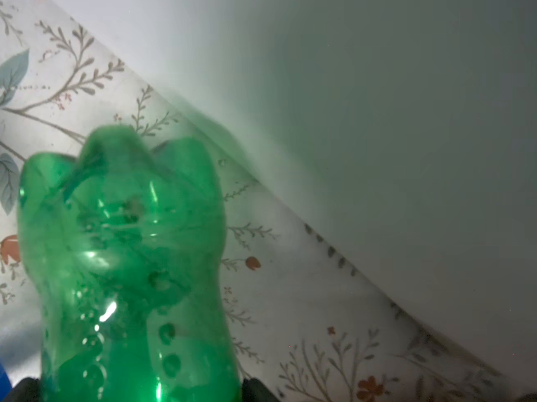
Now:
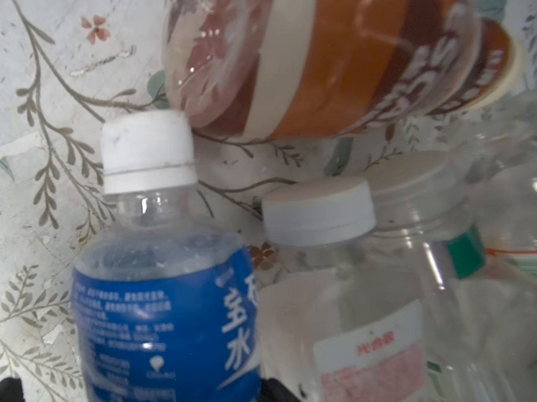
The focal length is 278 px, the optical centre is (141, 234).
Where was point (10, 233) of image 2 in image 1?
out of view
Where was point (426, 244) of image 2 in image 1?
out of view
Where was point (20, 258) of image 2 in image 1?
out of view
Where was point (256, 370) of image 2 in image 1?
moved
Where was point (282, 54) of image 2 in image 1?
out of view
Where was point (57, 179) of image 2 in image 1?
out of view
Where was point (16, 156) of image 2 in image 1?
out of view
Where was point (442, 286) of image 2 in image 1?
out of view
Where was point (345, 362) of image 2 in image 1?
out of view
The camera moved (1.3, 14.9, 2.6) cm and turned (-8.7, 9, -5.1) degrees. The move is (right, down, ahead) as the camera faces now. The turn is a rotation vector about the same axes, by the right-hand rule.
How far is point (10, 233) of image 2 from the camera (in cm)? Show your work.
Match in image 1: out of view, so can't triangulate
Depth by eye ≈ 11.7 cm
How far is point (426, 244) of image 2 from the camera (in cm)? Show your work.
Match in image 1: out of view, so can't triangulate
Depth by eye ≈ 12.1 cm
